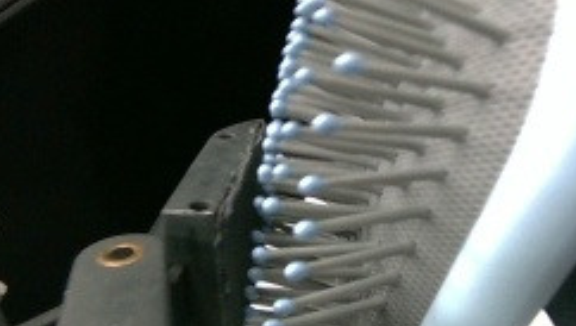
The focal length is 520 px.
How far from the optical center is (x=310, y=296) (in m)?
0.079

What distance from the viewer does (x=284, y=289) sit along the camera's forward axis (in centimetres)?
8.2

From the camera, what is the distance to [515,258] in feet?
0.203

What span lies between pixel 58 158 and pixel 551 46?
48.30 inches

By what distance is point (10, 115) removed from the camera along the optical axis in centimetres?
111.0

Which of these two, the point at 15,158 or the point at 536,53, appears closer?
the point at 536,53

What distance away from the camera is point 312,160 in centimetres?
8.2

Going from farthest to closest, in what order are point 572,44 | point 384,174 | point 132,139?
point 132,139
point 384,174
point 572,44

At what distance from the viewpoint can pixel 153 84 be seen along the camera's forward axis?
4.067ft

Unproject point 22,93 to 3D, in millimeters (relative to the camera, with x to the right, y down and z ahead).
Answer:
(-541, -144, 1110)

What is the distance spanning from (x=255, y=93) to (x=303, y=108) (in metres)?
1.294

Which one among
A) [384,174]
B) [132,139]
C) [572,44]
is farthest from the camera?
[132,139]

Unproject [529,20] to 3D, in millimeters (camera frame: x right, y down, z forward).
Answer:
(30, -17, 59)

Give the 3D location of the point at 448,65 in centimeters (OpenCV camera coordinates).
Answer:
(2.2, -1.3, 6.8)

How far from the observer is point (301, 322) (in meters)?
0.080

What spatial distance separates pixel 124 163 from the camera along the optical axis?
1.233 m

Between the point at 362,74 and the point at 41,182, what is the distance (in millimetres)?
1211

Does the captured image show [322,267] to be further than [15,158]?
No

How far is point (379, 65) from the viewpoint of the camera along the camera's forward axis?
7.4cm

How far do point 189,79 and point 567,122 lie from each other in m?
1.269

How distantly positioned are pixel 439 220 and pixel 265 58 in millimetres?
1324

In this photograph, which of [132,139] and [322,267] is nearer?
[322,267]

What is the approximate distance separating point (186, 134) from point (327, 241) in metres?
1.241
